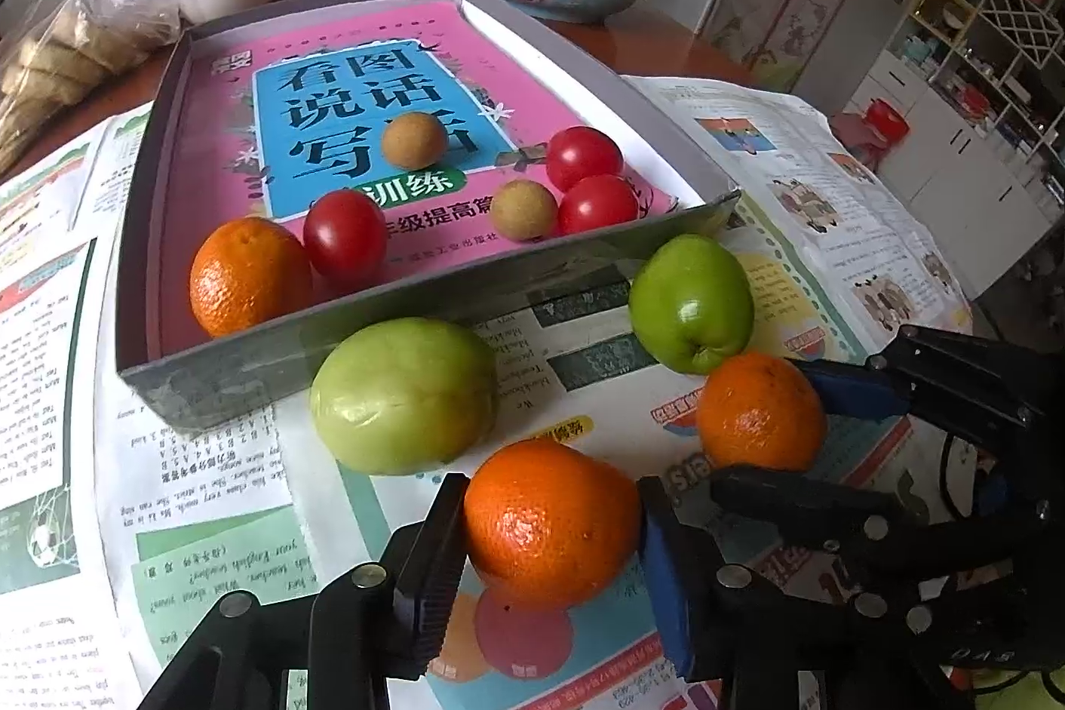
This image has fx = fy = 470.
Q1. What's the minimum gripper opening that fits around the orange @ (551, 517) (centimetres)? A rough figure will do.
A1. 4

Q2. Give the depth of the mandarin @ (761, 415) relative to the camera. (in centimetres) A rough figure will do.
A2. 12

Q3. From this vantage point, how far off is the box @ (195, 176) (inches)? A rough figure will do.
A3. 6

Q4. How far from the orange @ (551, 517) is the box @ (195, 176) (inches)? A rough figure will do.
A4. 8

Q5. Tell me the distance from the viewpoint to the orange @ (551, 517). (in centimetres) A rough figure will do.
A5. 9

